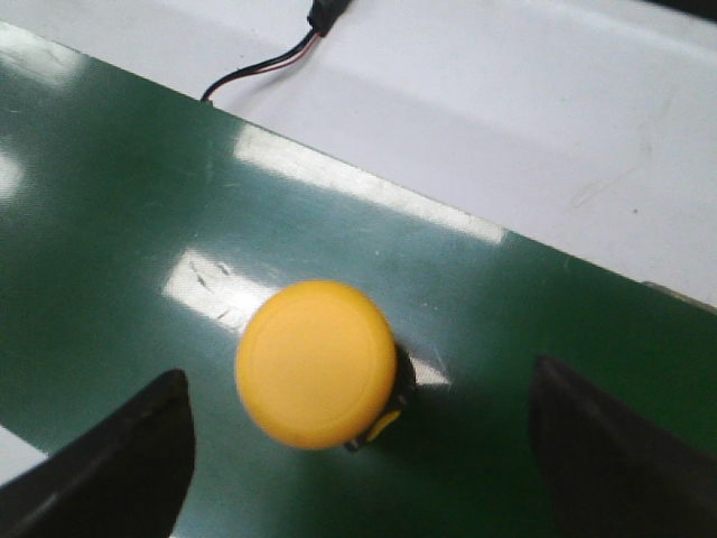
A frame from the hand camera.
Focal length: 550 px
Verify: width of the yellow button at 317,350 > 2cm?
yes

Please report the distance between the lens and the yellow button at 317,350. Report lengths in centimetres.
12.7cm

